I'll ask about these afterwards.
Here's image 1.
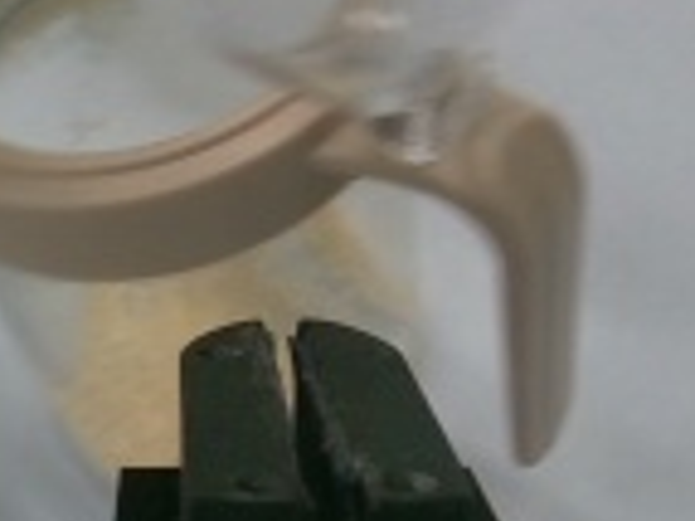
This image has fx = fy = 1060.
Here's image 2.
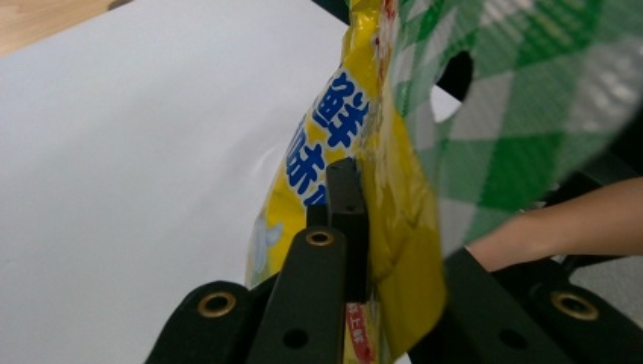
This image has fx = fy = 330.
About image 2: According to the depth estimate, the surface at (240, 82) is 40 cm from the camera.
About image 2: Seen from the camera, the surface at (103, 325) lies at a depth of 24 cm.
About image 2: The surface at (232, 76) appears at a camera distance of 40 cm.
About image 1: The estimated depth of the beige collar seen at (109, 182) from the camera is 13 cm.
